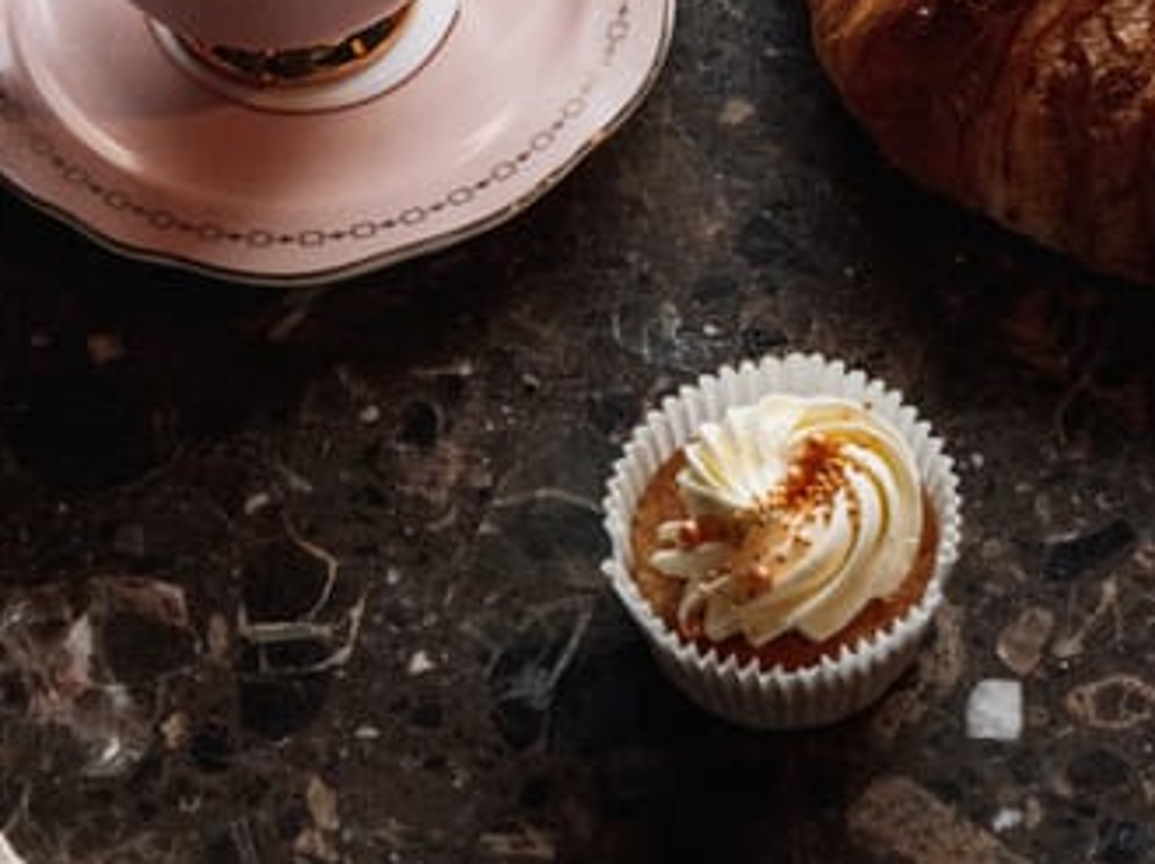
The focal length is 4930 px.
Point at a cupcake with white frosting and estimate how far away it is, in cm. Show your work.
Position in the image: (782, 540)
Edges: (764, 725), (803, 355)
Apparent span = √((803 − 764)² + (725 − 355)²) = 372 px
Physical span ≈ 6.2 cm
Distance = focal length × physical span / apparent span = 4930 × 6.2 / 372 = 82.2 cm
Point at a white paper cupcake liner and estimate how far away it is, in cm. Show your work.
Position in the image: (733, 662)
Edges: (764, 362), (792, 729)
Apparent span = √((792 − 764)² + (729 − 362)²) = 368 px
Physical span ≈ 6.2 cm
Distance = focal length × physical span / apparent span = 4930 × 6.2 / 368 = 83.1 cm
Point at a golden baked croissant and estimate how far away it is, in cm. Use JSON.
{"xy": [1107, 64], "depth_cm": 86.3}
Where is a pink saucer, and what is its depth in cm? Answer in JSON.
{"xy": [365, 138], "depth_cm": 88.0}
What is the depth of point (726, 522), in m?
0.815
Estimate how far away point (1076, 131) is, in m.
0.863
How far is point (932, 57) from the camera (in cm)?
86.9
